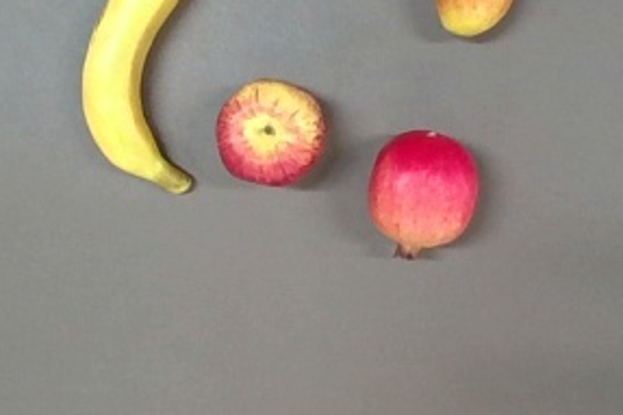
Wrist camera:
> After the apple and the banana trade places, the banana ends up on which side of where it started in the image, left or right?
Right.
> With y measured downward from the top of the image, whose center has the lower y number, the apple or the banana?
The banana.
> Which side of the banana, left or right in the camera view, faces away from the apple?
Left.
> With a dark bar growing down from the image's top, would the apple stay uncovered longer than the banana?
Yes.
